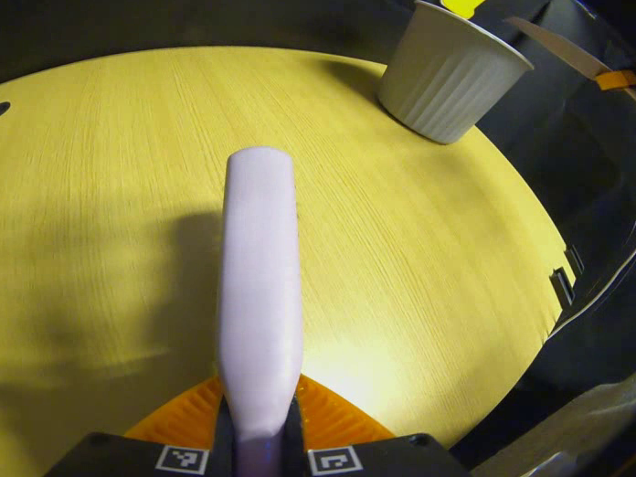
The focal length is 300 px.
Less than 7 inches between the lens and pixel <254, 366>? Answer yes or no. yes
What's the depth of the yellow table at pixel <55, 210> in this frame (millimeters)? roughly 166 millimeters
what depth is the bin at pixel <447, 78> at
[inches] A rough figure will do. roughly 12 inches
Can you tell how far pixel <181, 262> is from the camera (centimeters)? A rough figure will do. roughly 19 centimeters
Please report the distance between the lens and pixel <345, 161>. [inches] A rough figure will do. roughly 12 inches
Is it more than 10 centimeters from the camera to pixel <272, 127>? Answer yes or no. yes
